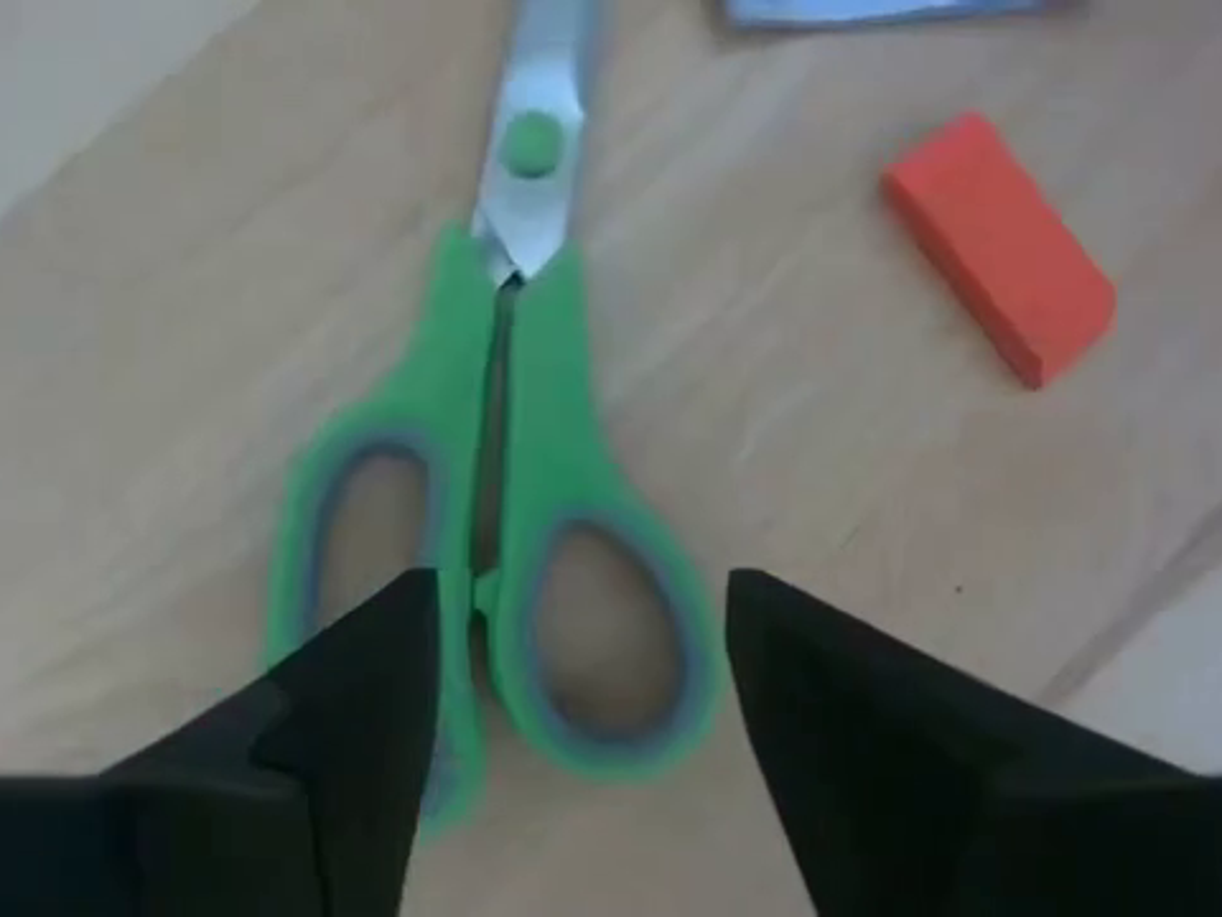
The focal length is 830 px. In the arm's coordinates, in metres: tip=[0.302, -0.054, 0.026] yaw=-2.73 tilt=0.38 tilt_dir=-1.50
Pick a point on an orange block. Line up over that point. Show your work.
Orange block: pixel (996, 248)
Spot straight below the gripper: (554, 585)
Gap right in the picture ≈ 0.080 m
Gap up in the picture ≈ 0.058 m
Picture right, in the arm's axes = (cos(yaw), sin(yaw)) = (cos(-2.73), sin(-2.73)) = (-0.916, -0.400)
Picture up, in the arm's axes = (-sin(yaw), cos(yaw)) = (0.400, -0.916)
Move = gap right * picture right + gap up * picture up = 0.080 * (-0.916, -0.400) + 0.058 * (0.400, -0.916) = (-0.050, -0.085) m
Target = tip + move = (0.302, -0.054) + (-0.050, -0.085) = (0.252, -0.139) m
Distance to move = sqrt((-0.050)^2 + (-0.085)^2) = 0.099 m
Lined up before the move (within 0.02 m)? 0.099 >= 0.02, so no
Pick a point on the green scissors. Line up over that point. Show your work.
Green scissors: pixel (551, 439)
Spot straight below the gripper: (554, 585)
Gap right in the picture ≈ -0.001 m
Gap up in the picture ≈ 0.023 m
Picture right, in the arm's axes = (cos(yaw), sin(yaw)) = (cos(-2.73), sin(-2.73)) = (-0.916, -0.400)
Picture up, in the arm's axes = (-sin(yaw), cos(yaw)) = (0.400, -0.916)
Move = gap right * picture right + gap up * picture up = -0.001 * (-0.916, -0.400) + 0.023 * (0.400, -0.916) = (0.010, -0.021) m
Target = tip + move = (0.302, -0.054) + (0.010, -0.021) = (0.312, -0.075) m
Distance to move = sqrt(0.010^2 + (-0.021)^2) = 0.023 m
Lined up before the move (within 0.02 m)? 0.023 >= 0.02, so no
